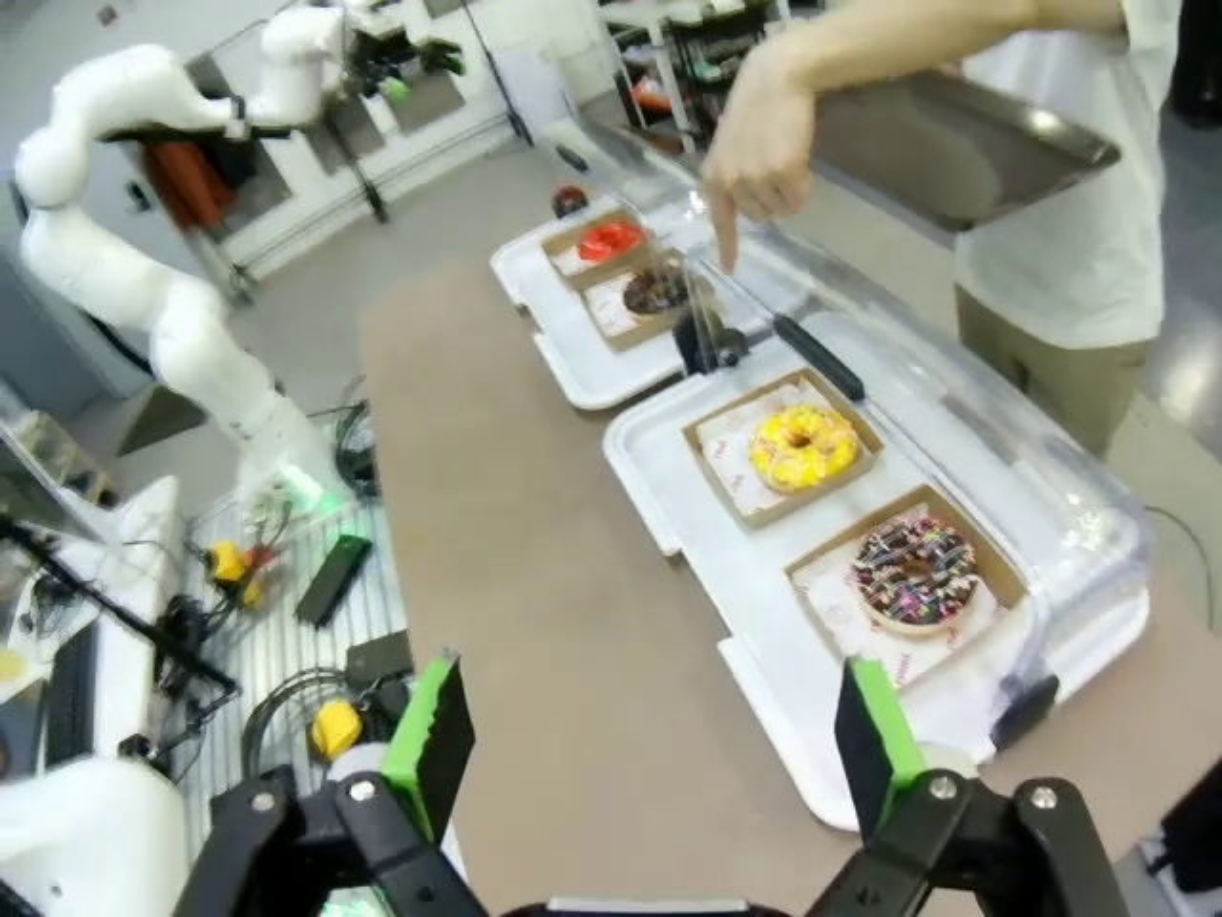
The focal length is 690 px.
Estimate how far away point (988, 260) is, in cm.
62.0
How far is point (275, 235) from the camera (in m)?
3.970
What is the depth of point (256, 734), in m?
0.768
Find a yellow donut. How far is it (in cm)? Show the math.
Pixel: (804, 444)
Endpoints: (755, 469), (849, 422)
Size in the image = √((849 − 755)² + (469 − 422)²) = 105 px
True size ≈ 9.4 cm
Distance from the camera = focal length × true size / size in the image = 690 × 9.4 / 105 = 61.8 cm
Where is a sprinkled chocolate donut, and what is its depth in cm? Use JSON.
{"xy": [913, 568], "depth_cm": 47.8}
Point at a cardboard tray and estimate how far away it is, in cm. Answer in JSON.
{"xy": [816, 495], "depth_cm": 57.6}
